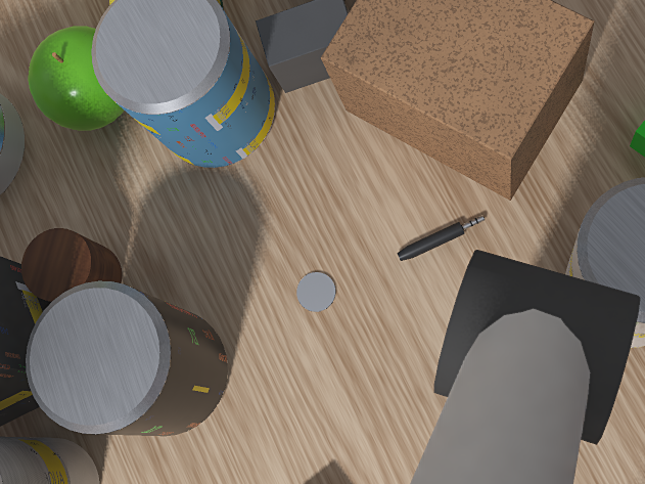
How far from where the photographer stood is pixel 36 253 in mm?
573

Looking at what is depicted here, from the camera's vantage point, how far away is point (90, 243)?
57.8 centimetres

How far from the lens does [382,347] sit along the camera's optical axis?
0.57 m

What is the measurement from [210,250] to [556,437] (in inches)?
14.02

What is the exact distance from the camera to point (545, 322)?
1.095 ft

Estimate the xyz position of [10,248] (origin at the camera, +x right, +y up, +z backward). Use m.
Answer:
(-0.193, -0.004, -0.627)

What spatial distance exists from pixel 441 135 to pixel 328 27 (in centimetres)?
9.7

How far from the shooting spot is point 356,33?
1.709ft

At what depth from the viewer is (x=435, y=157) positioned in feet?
1.91

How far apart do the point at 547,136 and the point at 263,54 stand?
18.1 cm

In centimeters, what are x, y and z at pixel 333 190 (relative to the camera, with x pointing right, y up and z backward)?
(0.7, 3.0, -59.7)

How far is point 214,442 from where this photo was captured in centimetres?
58.1

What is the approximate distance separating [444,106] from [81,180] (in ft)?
0.81

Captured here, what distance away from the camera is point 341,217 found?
593mm
